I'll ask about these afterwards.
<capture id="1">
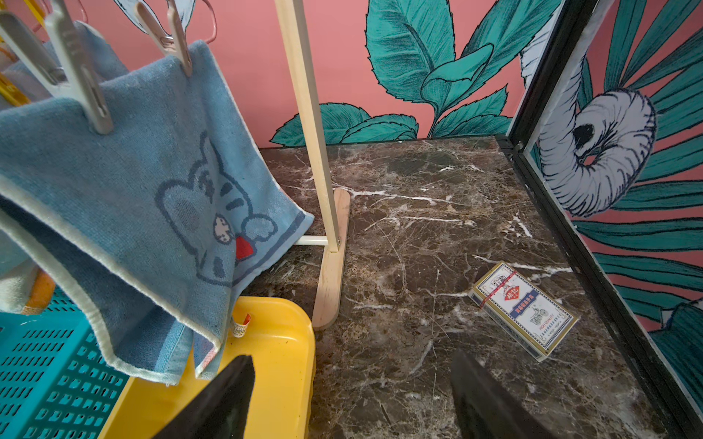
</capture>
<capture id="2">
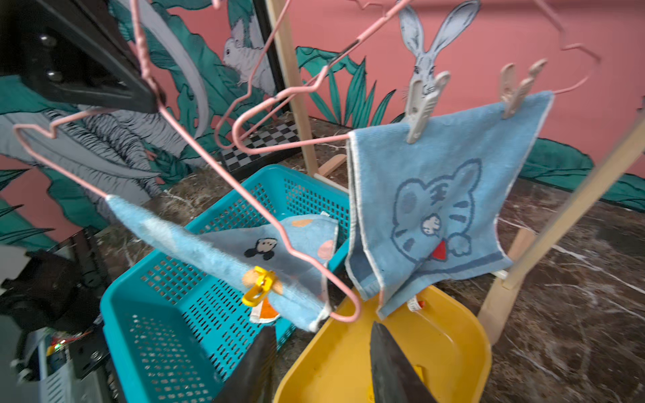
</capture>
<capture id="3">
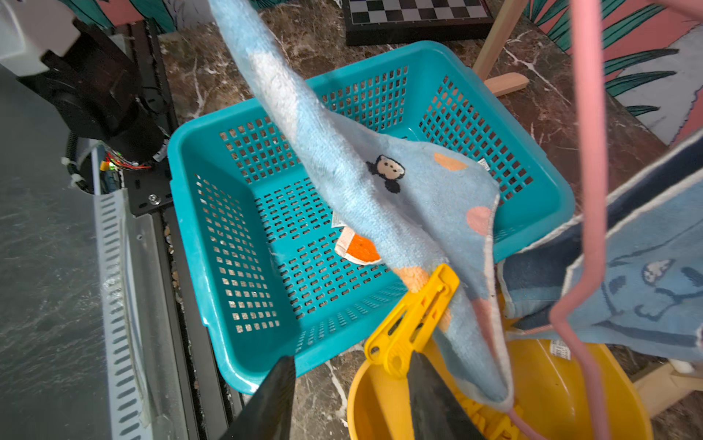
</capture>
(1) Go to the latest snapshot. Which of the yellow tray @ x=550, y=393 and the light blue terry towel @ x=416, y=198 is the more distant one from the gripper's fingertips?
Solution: the yellow tray
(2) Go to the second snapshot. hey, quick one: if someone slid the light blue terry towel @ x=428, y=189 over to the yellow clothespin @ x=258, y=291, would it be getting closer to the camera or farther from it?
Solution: closer
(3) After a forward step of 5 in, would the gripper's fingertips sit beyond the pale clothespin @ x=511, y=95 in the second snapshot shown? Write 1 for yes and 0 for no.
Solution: 0
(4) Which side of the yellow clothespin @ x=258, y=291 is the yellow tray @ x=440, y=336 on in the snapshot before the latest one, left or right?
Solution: right
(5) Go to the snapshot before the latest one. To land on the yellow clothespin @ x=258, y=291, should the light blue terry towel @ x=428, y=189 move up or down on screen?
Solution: down
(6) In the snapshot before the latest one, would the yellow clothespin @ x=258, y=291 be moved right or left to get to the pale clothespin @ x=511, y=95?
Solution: right
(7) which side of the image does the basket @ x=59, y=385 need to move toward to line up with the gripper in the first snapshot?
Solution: right
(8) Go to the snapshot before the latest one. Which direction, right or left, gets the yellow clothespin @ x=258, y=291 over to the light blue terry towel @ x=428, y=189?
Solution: right
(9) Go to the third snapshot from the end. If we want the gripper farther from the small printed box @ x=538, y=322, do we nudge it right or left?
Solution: left
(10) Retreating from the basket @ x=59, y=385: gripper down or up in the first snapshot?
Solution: up
